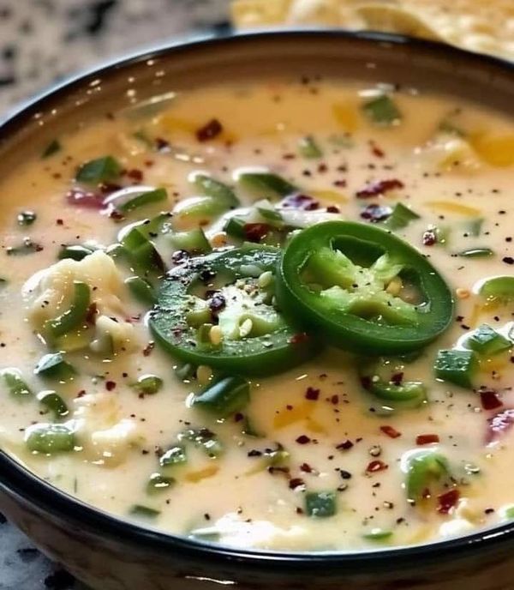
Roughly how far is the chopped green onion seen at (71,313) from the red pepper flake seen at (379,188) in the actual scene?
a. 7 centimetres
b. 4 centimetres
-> a.
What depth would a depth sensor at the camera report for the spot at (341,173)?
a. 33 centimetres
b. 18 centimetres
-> a.
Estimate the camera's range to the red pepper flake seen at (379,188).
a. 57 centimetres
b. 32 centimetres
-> b.
